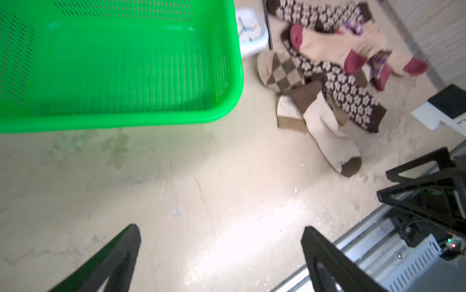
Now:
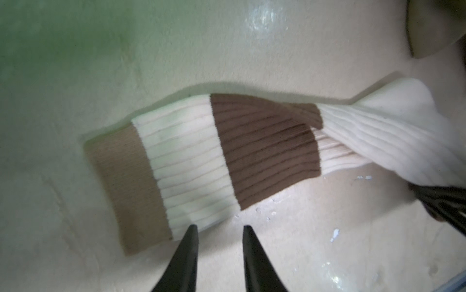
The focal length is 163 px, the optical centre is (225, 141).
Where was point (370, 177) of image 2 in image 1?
[304, 164]
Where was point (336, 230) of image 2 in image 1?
[295, 188]
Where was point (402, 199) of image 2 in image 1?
[323, 171]
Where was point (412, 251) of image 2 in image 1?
[339, 197]
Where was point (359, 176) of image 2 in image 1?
[298, 164]
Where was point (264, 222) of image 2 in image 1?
[264, 186]
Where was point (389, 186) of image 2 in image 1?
[315, 167]
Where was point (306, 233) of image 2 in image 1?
[282, 190]
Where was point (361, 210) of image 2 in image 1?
[304, 179]
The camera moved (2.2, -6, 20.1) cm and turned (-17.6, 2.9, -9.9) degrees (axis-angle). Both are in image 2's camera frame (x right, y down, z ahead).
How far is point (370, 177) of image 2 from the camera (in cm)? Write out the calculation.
In image 1: (304, 164)
Lens distortion: small
With the camera's turn undone = (304, 164) rotated by (17.6, -2.9, 9.9) degrees = (293, 126)
Disparity in x = 293 − 370 = -77 px
Pixels from centre = 293 − 225 = 68 px
Depth = (focal length × move right − pixels from centre × move ahead) ÷ disparity = (163 × 2.2 − 68 × 20.1) ÷ (-77) = (358.6 − 1366.8) ÷ (-77) = -1008.2 ÷ (-77) = 13.1 cm
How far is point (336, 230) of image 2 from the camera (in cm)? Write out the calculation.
In image 1: (295, 188)
Lens distortion: small, but non-square pixels can throw off triangulation
Estimated depth ≈ 12.9 cm
